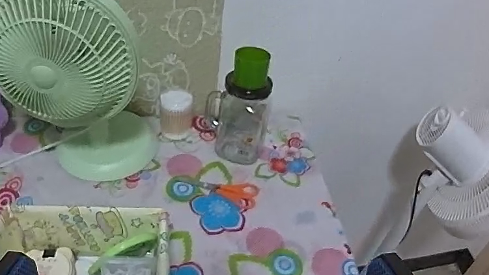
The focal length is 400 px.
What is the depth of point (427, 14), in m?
0.661
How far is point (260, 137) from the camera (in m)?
0.621
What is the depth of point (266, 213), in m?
0.578
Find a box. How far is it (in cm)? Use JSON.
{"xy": [90, 230], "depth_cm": 45.5}
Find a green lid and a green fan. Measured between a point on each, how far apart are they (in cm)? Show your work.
Green lid: pixel (252, 59), depth ≈ 55.3 cm
Green fan: pixel (57, 44), depth ≈ 41.4 cm
Offset across the image ≈ 23.1 cm
Depth offset = 55.3 − 41.4 = 13.9 cm
Straight-line distance = √(offset across the image² + depth offset²) = √(23.1² + 13.9²) = 27.0 cm
